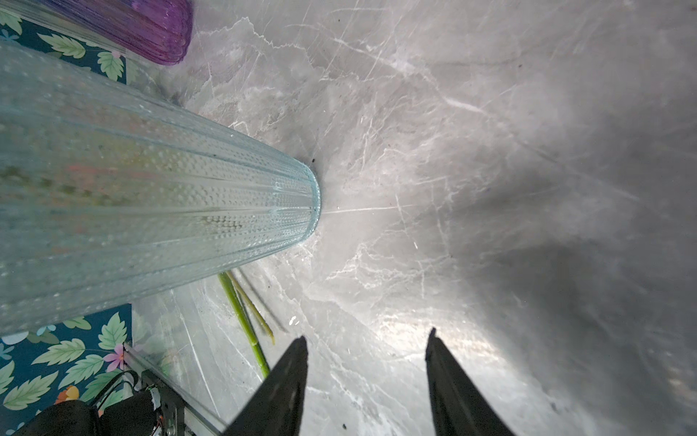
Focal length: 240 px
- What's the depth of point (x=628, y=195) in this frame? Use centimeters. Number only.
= 9
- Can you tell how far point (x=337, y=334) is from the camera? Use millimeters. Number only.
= 180
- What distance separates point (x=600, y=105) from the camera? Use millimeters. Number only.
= 97
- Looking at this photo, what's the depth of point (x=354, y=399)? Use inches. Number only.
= 7
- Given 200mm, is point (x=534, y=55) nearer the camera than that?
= yes
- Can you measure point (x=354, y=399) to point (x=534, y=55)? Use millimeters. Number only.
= 216
